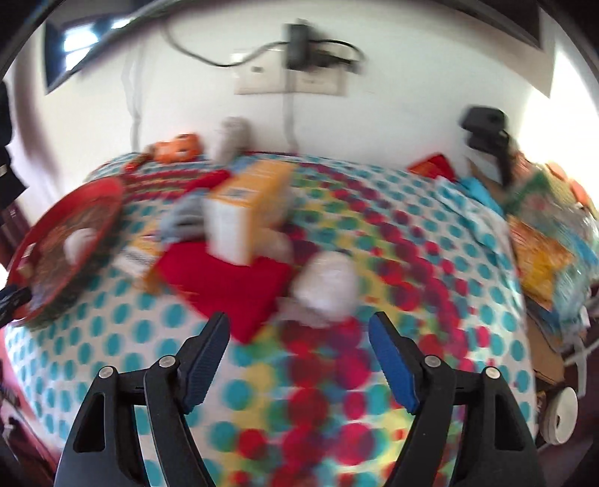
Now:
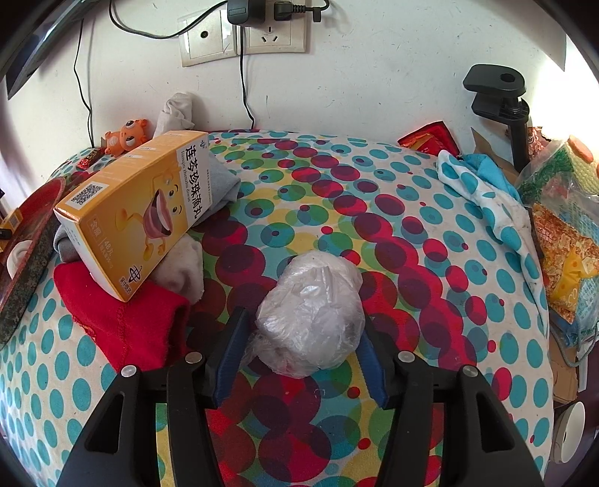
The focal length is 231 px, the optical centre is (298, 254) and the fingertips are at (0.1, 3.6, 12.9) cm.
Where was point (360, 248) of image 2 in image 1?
[382, 246]
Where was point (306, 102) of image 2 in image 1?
[337, 134]
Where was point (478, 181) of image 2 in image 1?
[466, 200]
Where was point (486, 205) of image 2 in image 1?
[471, 218]
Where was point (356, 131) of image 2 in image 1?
[375, 159]
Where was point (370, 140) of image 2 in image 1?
[386, 167]
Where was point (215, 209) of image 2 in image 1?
[285, 215]
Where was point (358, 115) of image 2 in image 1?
[377, 147]
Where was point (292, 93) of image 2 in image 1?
[327, 126]
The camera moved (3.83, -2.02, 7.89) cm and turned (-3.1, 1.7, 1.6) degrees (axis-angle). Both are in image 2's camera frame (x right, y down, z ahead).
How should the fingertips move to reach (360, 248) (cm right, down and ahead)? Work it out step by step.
In image 1: (382, 246)
Lens distortion: small
With the camera's turn undone = (382, 246) rotated by (3.1, -1.7, -1.6) degrees = (374, 231)
Disparity in y = 231 - 248 = -17 px
Pixels from centre = 231 - 254 = -23 px
Depth = (focal length · move down - pixels from centre · move ahead) / disparity = (231 · (-2.02) - (-23) · 7.89) / (-17) = (-466.62 - (-181.47)) / (-17) = -285.15 / (-17) = 16.8 cm
Right of the camera = (x - centre x) · depth / focal length = (360 - 298) · 16.8 / 231 = 4.5 cm
Down from the camera = (y - centre y) · depth / focal length = (248 - 254) · 16.8 / 231 = -0.4 cm
Offset = (right, down, depth) - fingertips = (4.5, -0.4, 16.8) - (0.1, 3.6, 12.9) = (4.4, -4.0, 3.9) cm
Between the fingers? no
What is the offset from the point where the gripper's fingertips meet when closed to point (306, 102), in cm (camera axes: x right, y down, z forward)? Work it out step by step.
In image 1: (337, 134)
Lens distortion: too large to triangulate
Depth by eye ≈ 25.3 cm
Right of the camera ≈ 1.0 cm
Down from the camera ≈ -19.7 cm
Offset = (right, down, depth) - fingertips = (1.0, -19.7, 25.3) - (0.1, 3.6, 12.9) = (0.9, -23.3, 12.4) cm
Between the fingers? no
